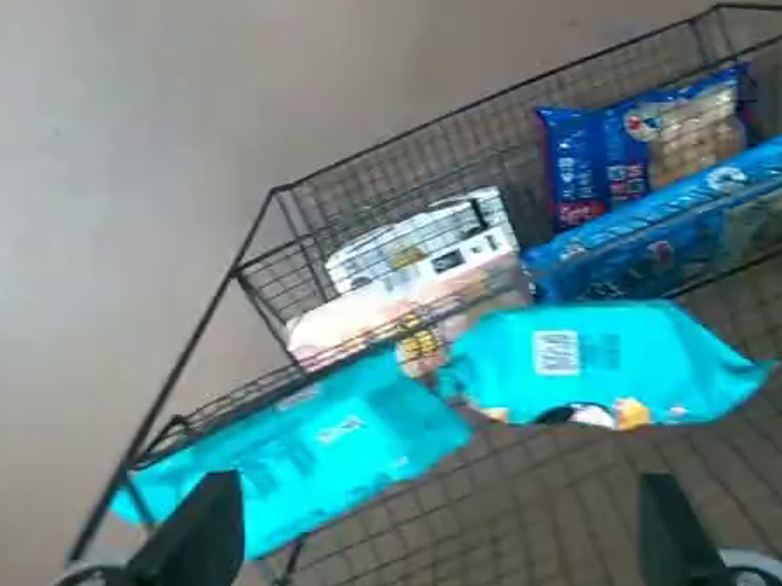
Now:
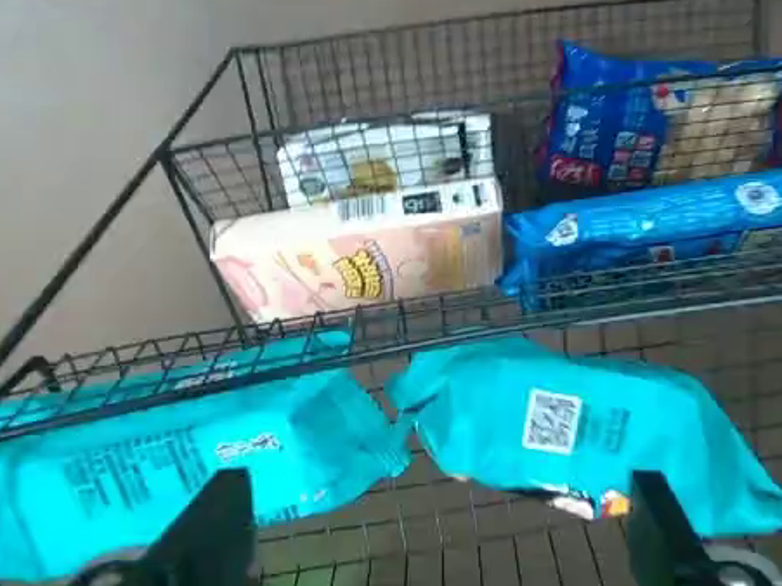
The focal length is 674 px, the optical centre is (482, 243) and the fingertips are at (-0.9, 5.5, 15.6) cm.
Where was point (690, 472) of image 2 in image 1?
[678, 369]
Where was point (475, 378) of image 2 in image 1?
[488, 332]
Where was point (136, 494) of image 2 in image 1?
[266, 487]
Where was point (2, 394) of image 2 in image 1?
[160, 439]
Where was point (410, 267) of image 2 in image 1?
[452, 319]
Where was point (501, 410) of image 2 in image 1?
[514, 350]
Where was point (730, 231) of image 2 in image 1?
[711, 214]
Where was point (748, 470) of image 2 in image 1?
[720, 355]
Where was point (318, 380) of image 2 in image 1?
[382, 376]
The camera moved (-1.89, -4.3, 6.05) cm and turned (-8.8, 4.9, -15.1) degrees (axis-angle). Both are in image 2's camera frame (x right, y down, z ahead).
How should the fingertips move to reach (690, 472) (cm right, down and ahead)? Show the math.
In image 1: (678, 369)
Lens distortion: small
Corrected for the turn = (678, 369) rotated by (8.8, -4.9, 15.1) degrees = (589, 301)
Parallax in y = 301 - 472 = -171 px
Pixels from centre = 301 - 243 = 58 px
Depth = (focal length × move down - pixels from centre × move ahead) / parallax = (674 × (-4.3) - 58 × 6.05) / (-171) = (-2898.2 - 350.9) / (-171) = -3249.1 / (-171) = 19.0 cm
Right of the camera = (x - centre x) × depth / focal length = (690 - 482) × 19.0 / 674 = 5.9 cm
Down from the camera = (y - centre y) × depth / focal length = (472 - 243) × 19.0 / 674 = 6.5 cm
Offset = (right, down, depth) - fingertips = (5.9, 6.5, 19.0) - (-0.9, 5.5, 15.6) = (6.8, 1.0, 3.4) cm
Between the fingers? no
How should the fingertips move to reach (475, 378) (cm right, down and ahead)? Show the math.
In image 1: (488, 332)
Lens distortion: small
Corrected for the turn = (488, 332) rotated by (8.8, -4.9, 15.1) degrees = (421, 220)
Parallax in y = 220 - 378 = -158 px
Pixels from centre = 220 - 243 = -23 px
Depth = (focal length × move down - pixels from centre × move ahead) / parallax = (674 × (-4.3) - (-23) × 6.05) / (-158) = (-2898.2 - (-139.15)) / (-158) = -2759.05 / (-158) = 17.5 cm
Right of the camera = (x - centre x) × depth / focal length = (475 - 482) × 17.5 / 674 = -0.2 cm
Down from the camera = (y - centre y) × depth / focal length = (378 - 243) × 17.5 / 674 = 3.5 cm
Offset = (right, down, depth) - fingertips = (-0.2, 3.5, 17.5) - (-0.9, 5.5, 15.6) = (0.7, -2.0, 1.9) cm
Between the fingers? no
